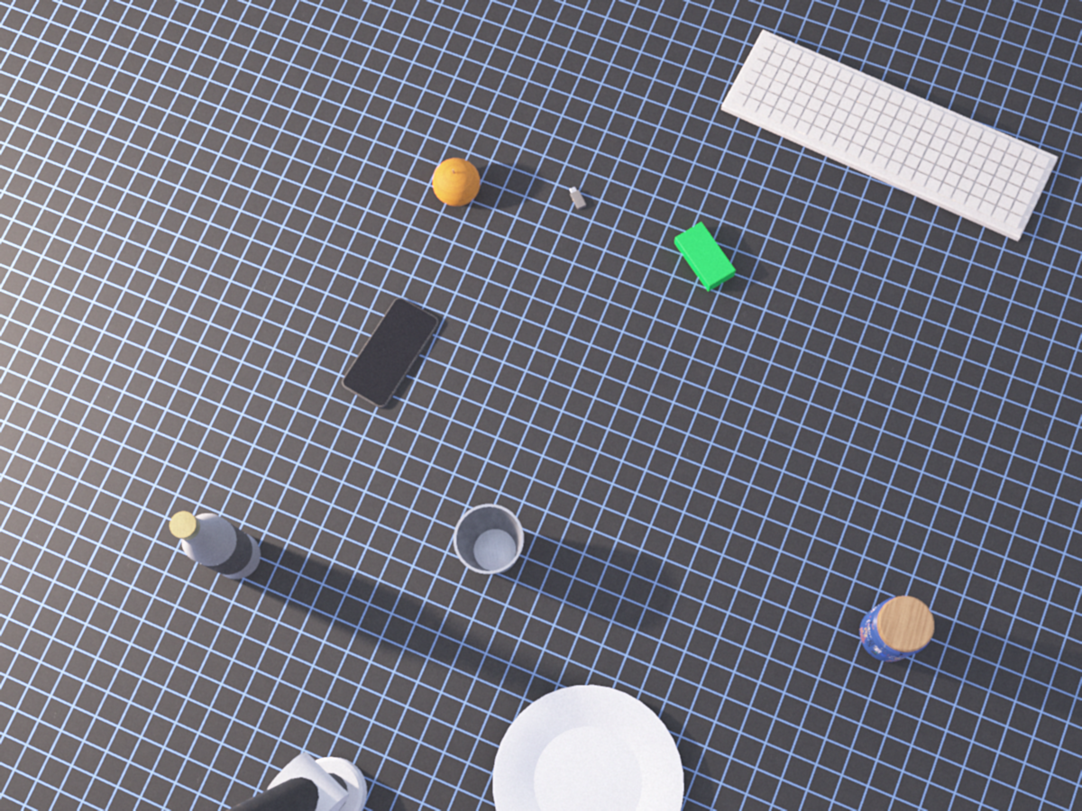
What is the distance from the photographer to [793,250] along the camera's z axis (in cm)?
184.9

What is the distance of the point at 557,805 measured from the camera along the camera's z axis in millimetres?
1677

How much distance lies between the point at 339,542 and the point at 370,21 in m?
0.75

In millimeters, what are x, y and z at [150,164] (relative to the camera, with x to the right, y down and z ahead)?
(-547, -338, 1935)

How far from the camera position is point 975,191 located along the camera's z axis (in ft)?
6.03

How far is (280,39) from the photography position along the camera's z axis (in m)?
1.97

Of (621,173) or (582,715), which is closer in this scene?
(582,715)

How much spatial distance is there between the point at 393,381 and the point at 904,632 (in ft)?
2.36

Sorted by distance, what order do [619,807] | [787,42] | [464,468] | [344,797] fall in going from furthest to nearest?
[787,42] > [464,468] > [619,807] > [344,797]

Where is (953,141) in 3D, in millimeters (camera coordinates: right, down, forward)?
(554, -354, 1858)

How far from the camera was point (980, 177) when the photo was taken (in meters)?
1.84

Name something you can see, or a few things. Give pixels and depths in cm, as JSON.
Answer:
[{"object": "box", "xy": [704, 256], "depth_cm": 183.1}, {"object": "jar", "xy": [897, 628], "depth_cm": 159.4}]

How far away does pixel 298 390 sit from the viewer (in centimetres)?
183.6

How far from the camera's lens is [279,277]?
1.88m

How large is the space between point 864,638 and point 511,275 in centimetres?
65.6

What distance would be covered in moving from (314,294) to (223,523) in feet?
1.24

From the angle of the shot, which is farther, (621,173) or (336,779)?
(621,173)

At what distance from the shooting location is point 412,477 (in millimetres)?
1797
